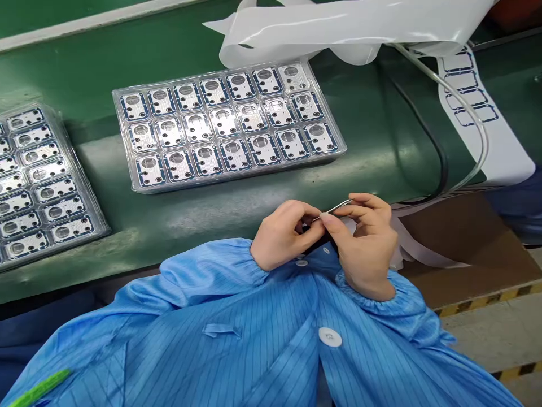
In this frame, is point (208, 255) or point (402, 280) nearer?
point (208, 255)

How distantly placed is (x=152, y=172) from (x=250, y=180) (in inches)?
5.91

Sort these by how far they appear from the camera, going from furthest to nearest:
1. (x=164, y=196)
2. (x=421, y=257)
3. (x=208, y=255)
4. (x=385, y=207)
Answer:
(x=421, y=257) → (x=164, y=196) → (x=385, y=207) → (x=208, y=255)

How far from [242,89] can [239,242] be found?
31.8cm

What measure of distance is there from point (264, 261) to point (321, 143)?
0.238 meters

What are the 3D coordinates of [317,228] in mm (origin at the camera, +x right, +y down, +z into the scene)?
(56, 42, 235)

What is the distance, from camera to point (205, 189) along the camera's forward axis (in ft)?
0.912

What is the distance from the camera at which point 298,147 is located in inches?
11.02

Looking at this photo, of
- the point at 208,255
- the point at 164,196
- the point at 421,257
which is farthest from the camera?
the point at 421,257

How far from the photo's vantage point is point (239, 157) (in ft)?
0.881

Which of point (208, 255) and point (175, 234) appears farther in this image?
point (175, 234)

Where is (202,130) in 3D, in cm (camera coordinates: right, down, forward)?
(-10.7, -15.0, 27.1)

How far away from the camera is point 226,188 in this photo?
0.928 ft

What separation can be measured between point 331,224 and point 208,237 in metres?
0.180

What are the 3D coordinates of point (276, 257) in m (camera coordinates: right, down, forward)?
(0.006, 0.087, 0.219)

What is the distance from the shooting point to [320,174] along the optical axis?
0.309 m

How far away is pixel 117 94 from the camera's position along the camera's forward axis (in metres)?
0.257

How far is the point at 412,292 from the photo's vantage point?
25.3cm

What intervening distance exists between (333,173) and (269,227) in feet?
0.575

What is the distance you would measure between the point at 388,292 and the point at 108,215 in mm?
416

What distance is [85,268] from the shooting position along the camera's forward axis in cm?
24.5

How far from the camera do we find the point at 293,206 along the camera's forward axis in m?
0.219

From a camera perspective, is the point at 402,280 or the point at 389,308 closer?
the point at 389,308
